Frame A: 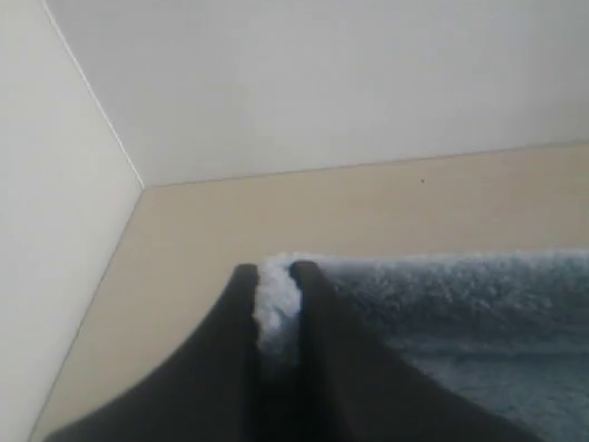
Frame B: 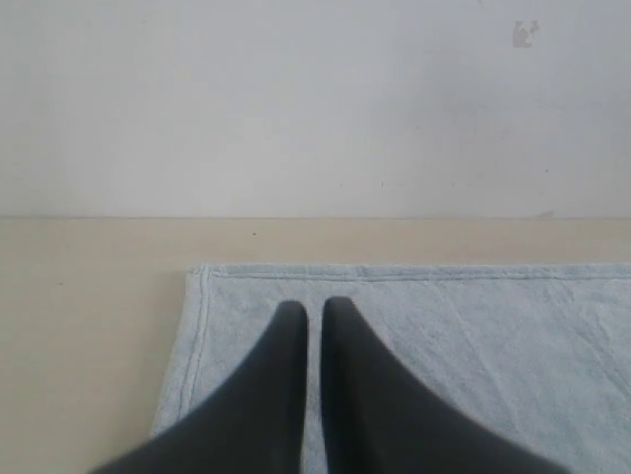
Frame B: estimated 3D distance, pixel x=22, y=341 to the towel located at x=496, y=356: 39.4 cm.
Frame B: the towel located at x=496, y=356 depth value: 46.4 cm.
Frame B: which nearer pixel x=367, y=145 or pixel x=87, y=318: Pixel x=87, y=318.
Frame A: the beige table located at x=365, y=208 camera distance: 73.2 cm.
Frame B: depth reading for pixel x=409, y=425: 6.9 cm.
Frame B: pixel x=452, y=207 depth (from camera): 71.8 cm.
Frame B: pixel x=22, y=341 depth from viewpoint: 46.4 cm.
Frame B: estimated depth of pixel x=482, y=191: 71.1 cm.
